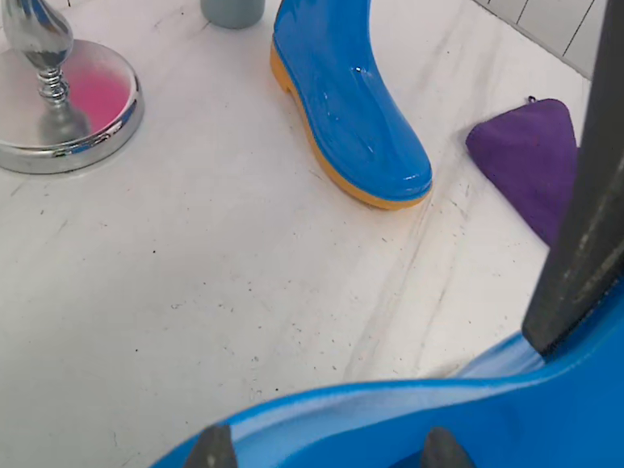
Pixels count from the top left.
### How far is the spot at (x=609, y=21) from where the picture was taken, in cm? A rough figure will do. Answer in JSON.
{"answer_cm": 12}

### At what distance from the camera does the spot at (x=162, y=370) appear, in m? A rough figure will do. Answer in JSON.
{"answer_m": 0.38}

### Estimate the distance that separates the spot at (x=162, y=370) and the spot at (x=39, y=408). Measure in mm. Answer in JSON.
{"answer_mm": 75}

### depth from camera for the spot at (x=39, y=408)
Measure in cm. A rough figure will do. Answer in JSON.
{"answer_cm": 35}

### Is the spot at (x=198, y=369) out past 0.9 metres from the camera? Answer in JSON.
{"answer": false}

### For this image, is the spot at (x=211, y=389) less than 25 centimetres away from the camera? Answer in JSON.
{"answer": false}

